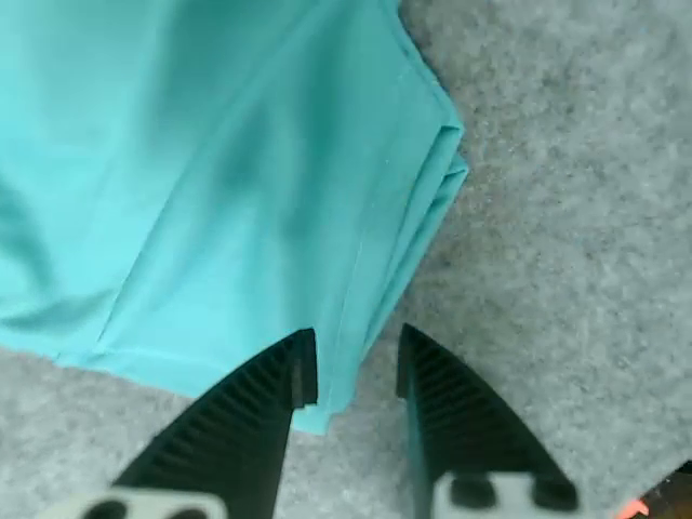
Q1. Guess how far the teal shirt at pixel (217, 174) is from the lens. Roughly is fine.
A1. approximately 15 centimeters

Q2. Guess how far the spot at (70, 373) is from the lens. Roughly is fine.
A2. approximately 18 centimeters

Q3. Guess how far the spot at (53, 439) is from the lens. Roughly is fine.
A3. approximately 20 centimeters

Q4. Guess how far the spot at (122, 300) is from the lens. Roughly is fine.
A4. approximately 17 centimeters

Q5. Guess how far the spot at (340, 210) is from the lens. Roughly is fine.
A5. approximately 16 centimeters

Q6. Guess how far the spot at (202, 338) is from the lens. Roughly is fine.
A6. approximately 18 centimeters

